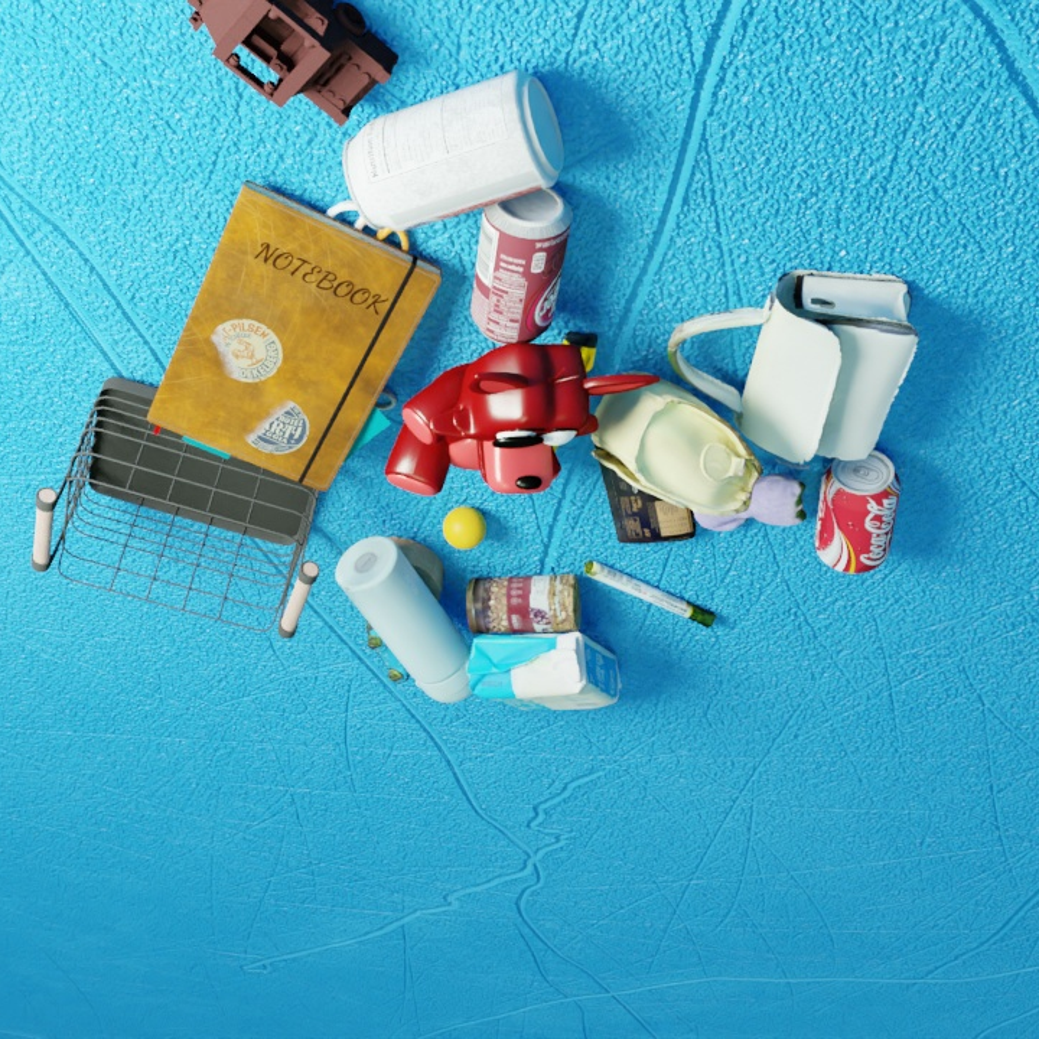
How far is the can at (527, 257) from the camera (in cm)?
97.6
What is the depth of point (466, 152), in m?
0.863
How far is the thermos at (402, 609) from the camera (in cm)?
128.5
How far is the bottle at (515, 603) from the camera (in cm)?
129.6
